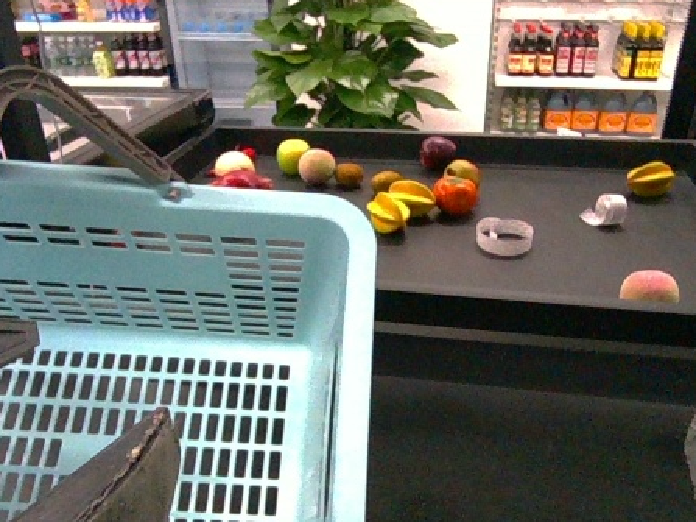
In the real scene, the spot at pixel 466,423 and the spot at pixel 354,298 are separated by 434 millimeters, point to point.
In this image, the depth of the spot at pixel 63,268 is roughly 440 millimeters.
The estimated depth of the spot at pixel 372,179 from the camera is 1323 millimeters.
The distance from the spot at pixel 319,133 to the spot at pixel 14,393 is 1134 millimeters.
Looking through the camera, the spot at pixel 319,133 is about 1534 millimeters away.
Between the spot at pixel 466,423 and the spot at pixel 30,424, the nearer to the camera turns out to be the spot at pixel 30,424.
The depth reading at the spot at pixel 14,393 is 499 millimeters.
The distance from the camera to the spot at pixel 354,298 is 335 millimeters.
